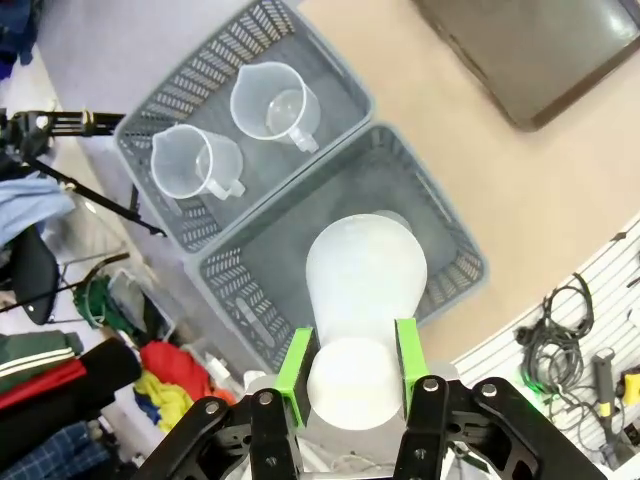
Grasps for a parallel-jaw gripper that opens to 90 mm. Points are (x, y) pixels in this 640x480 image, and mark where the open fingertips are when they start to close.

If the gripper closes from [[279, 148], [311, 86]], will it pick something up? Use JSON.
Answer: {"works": false, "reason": "blocked"}

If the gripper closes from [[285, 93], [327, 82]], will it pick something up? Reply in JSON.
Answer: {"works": false, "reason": "blocked"}

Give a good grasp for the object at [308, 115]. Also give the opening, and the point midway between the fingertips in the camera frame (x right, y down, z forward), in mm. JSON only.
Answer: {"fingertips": [[289, 113], [319, 132]], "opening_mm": 46, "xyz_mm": [-23, -152, 431]}

